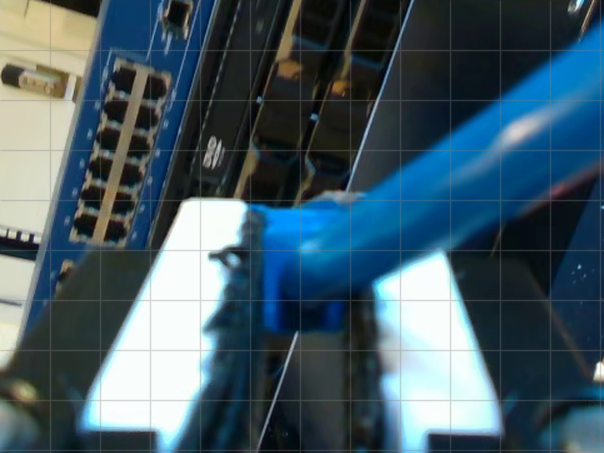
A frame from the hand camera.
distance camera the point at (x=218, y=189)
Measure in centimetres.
36.3 cm.

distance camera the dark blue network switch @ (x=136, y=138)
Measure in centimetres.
35.8 cm.

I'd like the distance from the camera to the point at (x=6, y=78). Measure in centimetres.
277.1 cm.

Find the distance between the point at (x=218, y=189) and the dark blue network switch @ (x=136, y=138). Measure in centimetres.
4.4 cm.

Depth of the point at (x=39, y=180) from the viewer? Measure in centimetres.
274.4 cm.

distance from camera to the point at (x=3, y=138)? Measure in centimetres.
274.5 cm.

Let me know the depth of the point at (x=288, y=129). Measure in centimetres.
36.1 cm.

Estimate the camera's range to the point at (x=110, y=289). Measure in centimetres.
8.5 cm.

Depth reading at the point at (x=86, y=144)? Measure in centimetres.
35.4 cm.

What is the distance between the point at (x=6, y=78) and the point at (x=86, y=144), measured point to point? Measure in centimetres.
264.5 cm.

